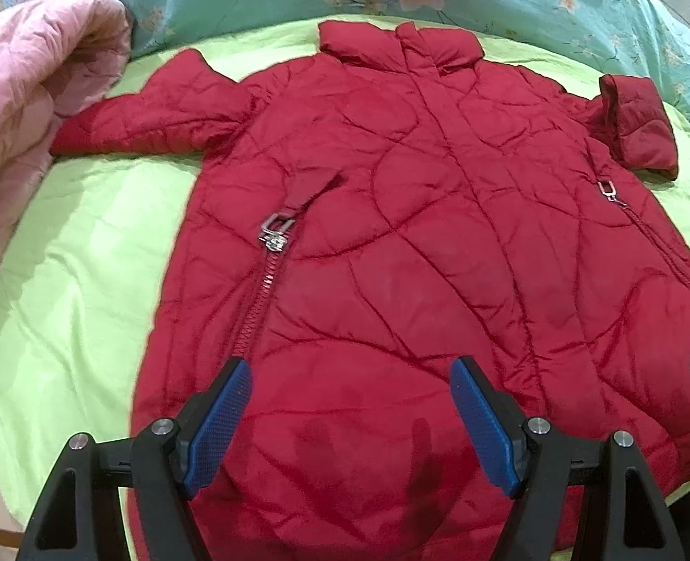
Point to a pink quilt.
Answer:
(7, 106)

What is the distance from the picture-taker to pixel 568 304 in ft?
0.577

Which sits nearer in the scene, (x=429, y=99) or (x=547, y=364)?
(x=547, y=364)

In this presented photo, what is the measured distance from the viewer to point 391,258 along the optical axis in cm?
20.2

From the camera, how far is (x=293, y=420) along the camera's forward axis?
0.478ft

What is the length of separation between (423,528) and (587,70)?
2.616 ft

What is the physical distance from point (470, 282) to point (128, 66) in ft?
2.400

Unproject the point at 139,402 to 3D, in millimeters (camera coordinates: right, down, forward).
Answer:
(-111, 66, 139)

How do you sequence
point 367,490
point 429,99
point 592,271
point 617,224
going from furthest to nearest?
1. point 429,99
2. point 617,224
3. point 592,271
4. point 367,490

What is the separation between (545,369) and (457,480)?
3.42 inches

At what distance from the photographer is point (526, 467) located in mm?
59

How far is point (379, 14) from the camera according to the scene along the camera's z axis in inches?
17.00

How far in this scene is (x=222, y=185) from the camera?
243 millimetres

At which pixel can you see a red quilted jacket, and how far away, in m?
(419, 257), 0.202 m

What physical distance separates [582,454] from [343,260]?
0.167 m

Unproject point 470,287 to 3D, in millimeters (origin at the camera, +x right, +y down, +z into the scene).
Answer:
(79, 4, 192)

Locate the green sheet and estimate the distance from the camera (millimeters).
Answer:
[80,273], 239 millimeters

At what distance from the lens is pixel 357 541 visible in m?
0.113

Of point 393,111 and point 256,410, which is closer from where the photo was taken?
point 256,410

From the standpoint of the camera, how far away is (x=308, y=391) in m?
0.159
